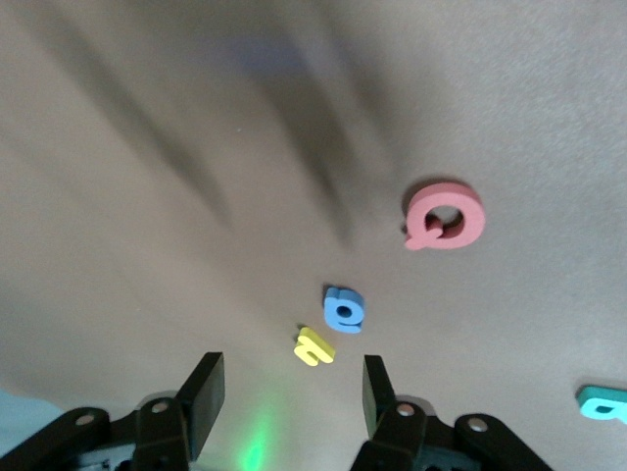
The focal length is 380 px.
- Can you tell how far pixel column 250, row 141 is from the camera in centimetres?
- ~16.9 cm
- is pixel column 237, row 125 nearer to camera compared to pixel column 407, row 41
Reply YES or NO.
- NO
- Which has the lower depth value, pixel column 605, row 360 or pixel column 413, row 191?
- pixel column 413, row 191
